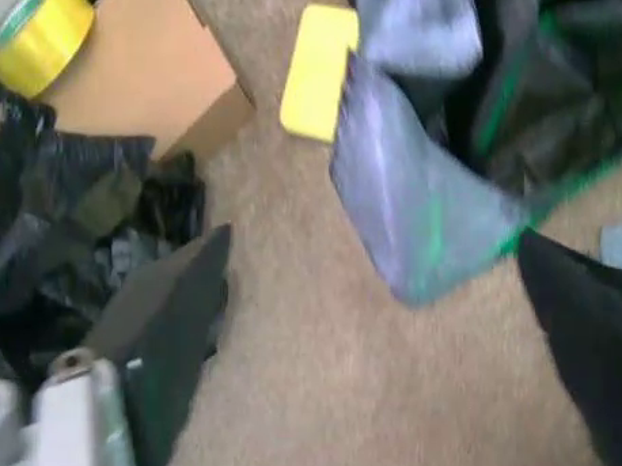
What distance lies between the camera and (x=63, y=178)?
49.3 cm

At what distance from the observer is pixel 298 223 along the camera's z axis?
18.63 inches

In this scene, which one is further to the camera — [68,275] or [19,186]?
[19,186]

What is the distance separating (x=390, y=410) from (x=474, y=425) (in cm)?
7.7

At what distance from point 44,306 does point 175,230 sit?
5.02 inches

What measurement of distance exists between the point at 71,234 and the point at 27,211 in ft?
0.399

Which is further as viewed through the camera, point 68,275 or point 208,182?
point 208,182

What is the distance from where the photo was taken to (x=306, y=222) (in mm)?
470

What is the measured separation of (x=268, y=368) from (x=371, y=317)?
11.2cm

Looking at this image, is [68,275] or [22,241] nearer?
[68,275]

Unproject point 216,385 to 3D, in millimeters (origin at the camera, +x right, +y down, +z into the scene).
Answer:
(-97, 119, 458)

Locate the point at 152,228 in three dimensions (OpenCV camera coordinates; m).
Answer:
(-0.151, -0.003, 0.430)

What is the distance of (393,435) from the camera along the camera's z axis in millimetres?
403

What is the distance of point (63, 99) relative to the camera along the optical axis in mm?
518

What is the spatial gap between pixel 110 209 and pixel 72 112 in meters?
0.172

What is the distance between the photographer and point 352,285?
0.442 meters

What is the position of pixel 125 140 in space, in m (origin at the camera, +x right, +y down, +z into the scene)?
(-0.177, -0.066, 0.433)

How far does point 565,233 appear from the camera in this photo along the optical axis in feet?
1.316

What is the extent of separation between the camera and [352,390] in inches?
16.57

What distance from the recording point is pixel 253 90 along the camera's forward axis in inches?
20.56

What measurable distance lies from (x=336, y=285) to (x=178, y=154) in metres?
0.202
